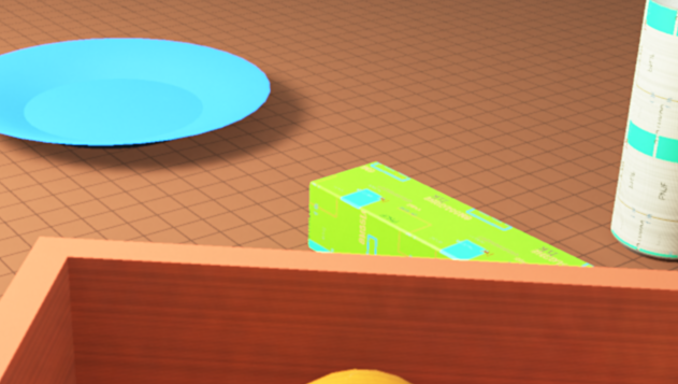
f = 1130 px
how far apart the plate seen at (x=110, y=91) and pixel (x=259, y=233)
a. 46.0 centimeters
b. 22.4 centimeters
b
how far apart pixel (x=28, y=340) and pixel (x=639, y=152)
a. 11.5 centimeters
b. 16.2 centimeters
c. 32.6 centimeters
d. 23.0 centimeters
c
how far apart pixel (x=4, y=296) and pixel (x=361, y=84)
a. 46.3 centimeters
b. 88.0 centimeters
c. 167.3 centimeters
a
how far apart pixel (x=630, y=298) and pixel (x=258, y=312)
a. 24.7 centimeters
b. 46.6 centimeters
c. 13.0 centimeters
c
